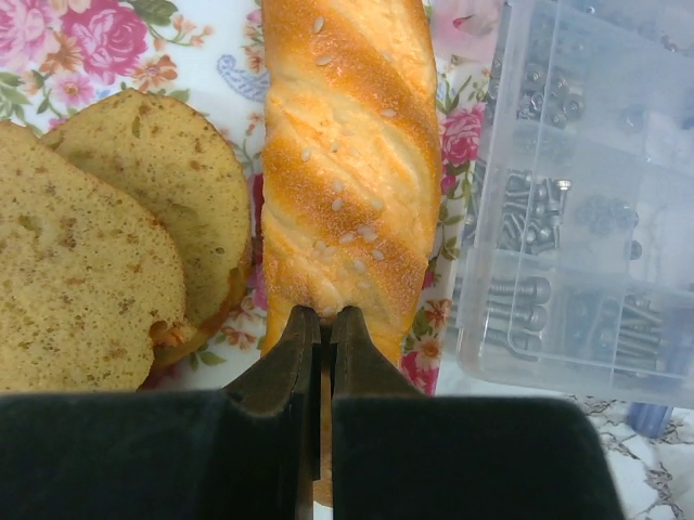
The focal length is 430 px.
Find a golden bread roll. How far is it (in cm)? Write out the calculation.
Position in the image: (347, 163)
Edge pixels: (265, 183), (439, 183)
Size in pixels = 439 - 265 = 174 px
Physical size: about 5.6 cm
Distance = focal length * physical size / size in pixels = 430 * 5.6 / 174 = 13.8 cm
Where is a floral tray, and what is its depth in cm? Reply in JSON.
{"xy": [99, 44], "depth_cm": 16.3}
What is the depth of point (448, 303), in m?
0.183
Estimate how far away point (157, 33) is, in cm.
16.8
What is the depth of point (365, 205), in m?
0.130
